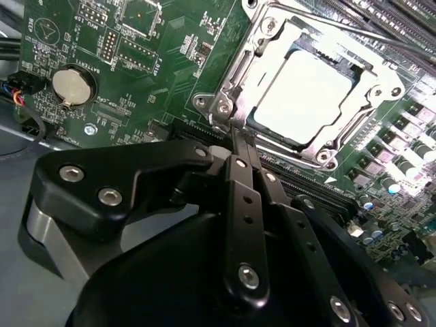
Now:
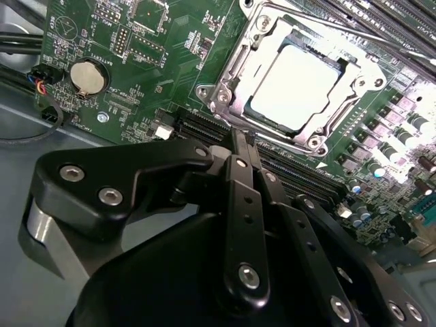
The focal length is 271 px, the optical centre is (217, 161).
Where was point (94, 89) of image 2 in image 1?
[80, 99]
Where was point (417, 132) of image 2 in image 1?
[435, 145]
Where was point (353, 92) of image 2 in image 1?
[368, 103]
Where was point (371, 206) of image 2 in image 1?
[383, 223]
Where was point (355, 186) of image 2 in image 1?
[367, 202]
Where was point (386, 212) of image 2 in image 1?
[399, 229]
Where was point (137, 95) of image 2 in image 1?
[128, 105]
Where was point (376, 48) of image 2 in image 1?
[394, 54]
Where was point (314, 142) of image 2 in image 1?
[323, 156]
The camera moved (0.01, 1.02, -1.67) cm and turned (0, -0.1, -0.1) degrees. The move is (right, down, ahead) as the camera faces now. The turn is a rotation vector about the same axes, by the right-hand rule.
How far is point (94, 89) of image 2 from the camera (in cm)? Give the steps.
In image 1: (80, 99)
Lens distortion: small
Without the rotation = (80, 99) rotated by (0, 0.1, 0.1) degrees = (81, 99)
Shift in x = 81 - 94 = -13 px
Pixels from centre = 81 - 217 = -136 px
Depth = (focal length * move right - pixels from centre * move ahead) / shift = (271 * 0.01 - (-136) * (-1.67)) / (-13) = (2.71 - 227.12) / (-13) = -224.41 / (-13) = 17.3 cm
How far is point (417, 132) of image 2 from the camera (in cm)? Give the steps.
In image 1: (435, 145)
Lens distortion: small
Without the rotation = (435, 145) rotated by (0, 0.1, 0.1) degrees = (436, 145)
Shift in x = 436 - 417 = 19 px
Pixels from centre = 436 - 217 = 219 px
Depth = (focal length * move right - pixels from centre * move ahead) / shift = (271 * 0.01 - 219 * (-1.67)) / 19 = (2.71 - (-365.73)) / 19 = 368.44 / 19 = 19.4 cm
